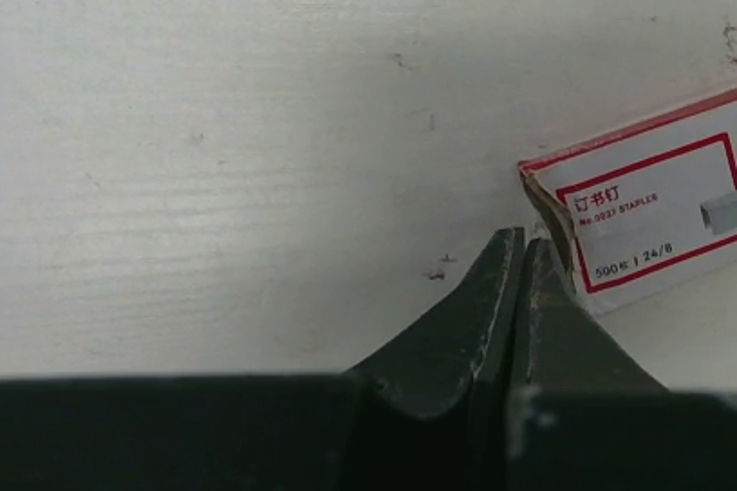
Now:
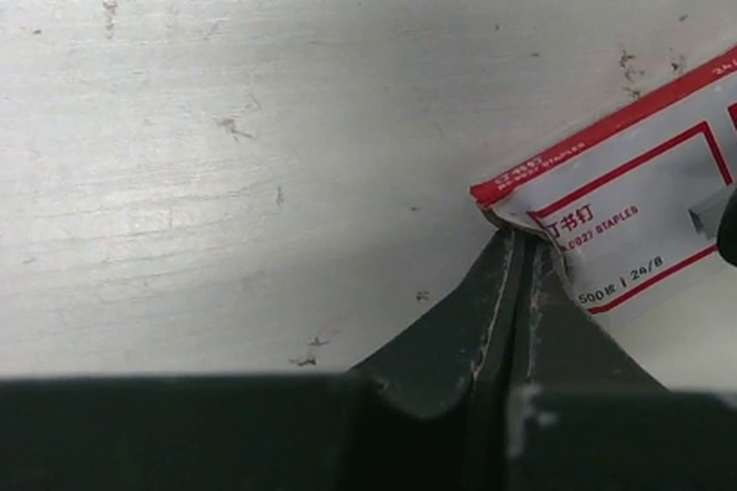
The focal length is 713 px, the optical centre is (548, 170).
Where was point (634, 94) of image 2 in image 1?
[731, 63]
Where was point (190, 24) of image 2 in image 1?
out of view
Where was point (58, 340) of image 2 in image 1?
[236, 234]
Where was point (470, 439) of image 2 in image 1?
on the gripper
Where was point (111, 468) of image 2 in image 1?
on the gripper
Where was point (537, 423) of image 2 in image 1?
on the gripper
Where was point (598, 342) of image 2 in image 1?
on the gripper
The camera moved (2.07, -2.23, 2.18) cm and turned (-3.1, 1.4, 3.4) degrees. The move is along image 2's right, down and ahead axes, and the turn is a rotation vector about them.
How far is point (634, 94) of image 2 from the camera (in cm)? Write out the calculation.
Match in image 1: (731, 63)
Lens distortion: small
Without the rotation = (731, 63) rotated by (3.1, -1.4, -3.4) degrees = (706, 14)
Shift in y = 14 - 94 = -80 px
Pixels from centre = 14 - 170 = -156 px
Depth = (focal length * move down - pixels from centre * move ahead) / shift = (713 * (-2.23) - (-156) * 2.18) / (-80) = (-1589.99 - (-340.08)) / (-80) = -1249.91 / (-80) = 15.6 cm
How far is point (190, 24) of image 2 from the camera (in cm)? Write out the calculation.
Match in image 1: out of view, so can't triangulate
Depth by eye ≈ 12.5 cm
